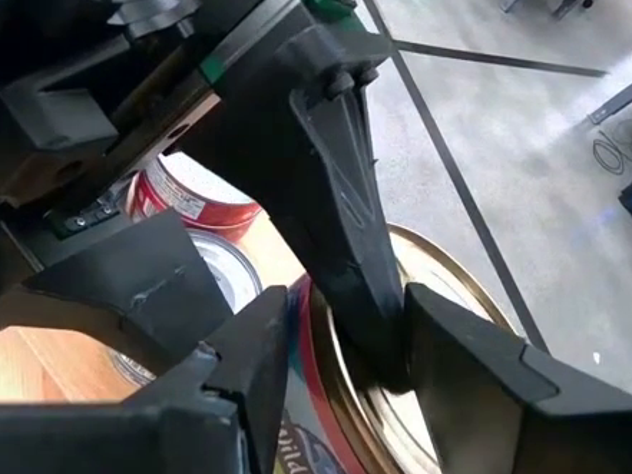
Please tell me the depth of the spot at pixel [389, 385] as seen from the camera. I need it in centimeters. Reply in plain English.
From the lens, the spot at pixel [389, 385] is about 11.2 cm away.

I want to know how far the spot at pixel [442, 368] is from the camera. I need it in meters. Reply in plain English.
From the viewpoint of this photo, the spot at pixel [442, 368] is 0.084 m away.

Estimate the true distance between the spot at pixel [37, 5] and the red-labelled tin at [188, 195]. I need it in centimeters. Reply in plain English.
The red-labelled tin at [188, 195] lies at a distance from the spot at pixel [37, 5] of about 19.1 cm.

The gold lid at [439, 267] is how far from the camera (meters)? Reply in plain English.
Relative to the camera, the gold lid at [439, 267] sits at a depth of 0.146 m.

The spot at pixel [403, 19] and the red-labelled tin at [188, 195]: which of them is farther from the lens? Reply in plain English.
Between the spot at pixel [403, 19] and the red-labelled tin at [188, 195], the one lying at greater depth is the spot at pixel [403, 19].

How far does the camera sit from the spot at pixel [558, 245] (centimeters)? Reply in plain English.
The distance from the camera to the spot at pixel [558, 245] is 210.7 cm.

